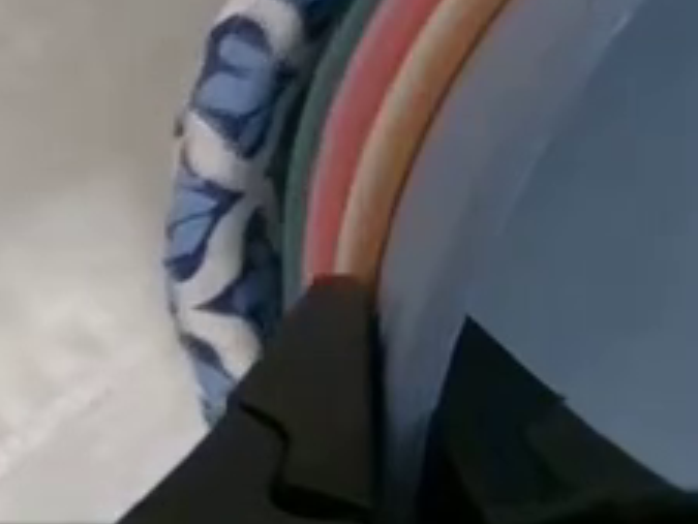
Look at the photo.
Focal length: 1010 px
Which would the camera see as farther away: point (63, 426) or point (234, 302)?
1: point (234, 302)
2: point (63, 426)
2: point (63, 426)
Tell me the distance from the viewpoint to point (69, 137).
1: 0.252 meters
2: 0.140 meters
1: 0.252 meters
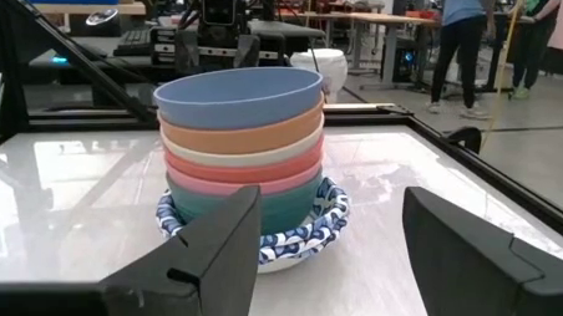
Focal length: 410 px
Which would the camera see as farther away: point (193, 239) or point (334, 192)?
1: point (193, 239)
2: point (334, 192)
2: point (334, 192)
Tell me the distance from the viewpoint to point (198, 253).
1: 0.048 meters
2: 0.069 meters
2: 0.069 meters
